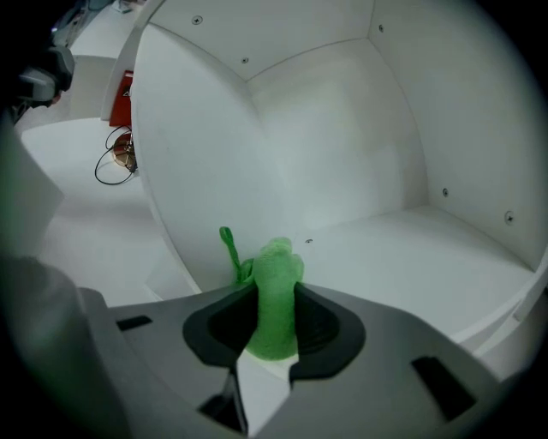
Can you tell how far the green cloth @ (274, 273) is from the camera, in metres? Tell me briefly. The depth of the green cloth @ (274, 273) is 0.079 metres.
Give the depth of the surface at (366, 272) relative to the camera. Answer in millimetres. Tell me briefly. Relative to the camera, the surface at (366, 272) sits at a depth of 124 millimetres.
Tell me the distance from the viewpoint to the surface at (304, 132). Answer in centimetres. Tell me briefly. The z-distance from the camera to the surface at (304, 132) is 22.8 centimetres.
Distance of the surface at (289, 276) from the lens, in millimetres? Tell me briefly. Relative to the camera, the surface at (289, 276) sits at a depth of 81 millimetres.
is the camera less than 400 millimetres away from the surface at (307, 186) yes
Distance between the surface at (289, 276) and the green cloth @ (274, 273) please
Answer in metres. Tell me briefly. The distance separating the surface at (289, 276) and the green cloth @ (274, 273) is roughly 0.011 metres.
